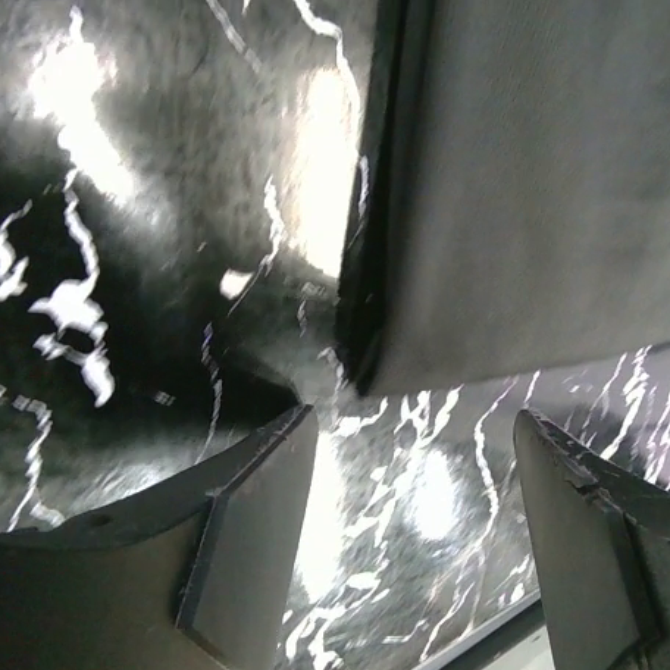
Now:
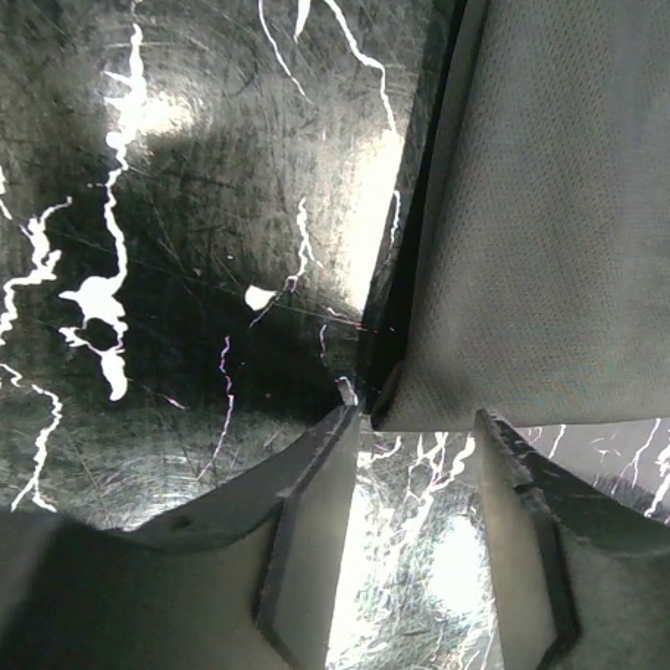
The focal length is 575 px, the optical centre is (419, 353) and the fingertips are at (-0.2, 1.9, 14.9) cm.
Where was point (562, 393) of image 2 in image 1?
[535, 342]
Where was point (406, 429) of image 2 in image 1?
[391, 392]
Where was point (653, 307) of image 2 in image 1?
[617, 250]
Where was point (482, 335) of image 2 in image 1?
[457, 296]
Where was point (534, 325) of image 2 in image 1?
[505, 281]
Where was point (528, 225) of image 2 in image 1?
[494, 184]
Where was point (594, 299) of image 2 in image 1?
[561, 249]
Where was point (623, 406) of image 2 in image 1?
[594, 346]
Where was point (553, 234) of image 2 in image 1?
[518, 190]
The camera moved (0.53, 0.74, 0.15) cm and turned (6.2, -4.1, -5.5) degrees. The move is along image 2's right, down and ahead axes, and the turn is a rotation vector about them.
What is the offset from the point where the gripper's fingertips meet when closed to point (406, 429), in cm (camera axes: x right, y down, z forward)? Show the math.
Same point in image 1: (391, 392)
Lens distortion: small
Corrected for the turn = (391, 392) rotated by (-6.2, 4.1, 5.5) degrees = (425, 454)
Shift in y = 454 - 429 = 25 px
Pixels from centre = 454 - 353 = 101 px
Depth = (focal length × move down - pixels from centre × move ahead) / shift = (575 × 0.74 - 101 × 0.15) / 25 = (425.5 - 15.15) / 25 = 410.35 / 25 = 16.4 cm
Right of the camera = (x - centre x) × depth / focal length = (406 - 419) × 16.4 / 575 = -0.4 cm
Down from the camera = (y - centre y) × depth / focal length = (429 - 353) × 16.4 / 575 = 2.2 cm
From the fingertips = (right, down, depth) - fingertips = (-0.4, 2.2, 16.4) - (-0.2, 1.9, 14.9) = (-0.2, 0.3, 1.5) cm
Between the fingers? maybe
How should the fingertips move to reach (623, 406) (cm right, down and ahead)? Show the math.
Same point in image 1: (594, 346)
Lens distortion: small
Corrected for the turn = (594, 346) rotated by (-6.2, 4.1, 5.5) degrees = (638, 428)
Shift in y = 428 - 406 = 22 px
Pixels from centre = 428 - 353 = 75 px
Depth = (focal length × move down - pixels from centre × move ahead) / shift = (575 × 0.74 - 75 × 0.15) / 22 = (425.5 - 11.25) / 22 = 414.25 / 22 = 18.8 cm
Right of the camera = (x - centre x) × depth / focal length = (623 - 419) × 18.8 / 575 = 6.7 cm
Down from the camera = (y - centre y) × depth / focal length = (406 - 353) × 18.8 / 575 = 1.7 cm
From the fingertips = (right, down, depth) - fingertips = (6.7, 1.7, 18.8) - (-0.2, 1.9, 14.9) = (6.9, -0.2, 3.9) cm
Between the fingers? no
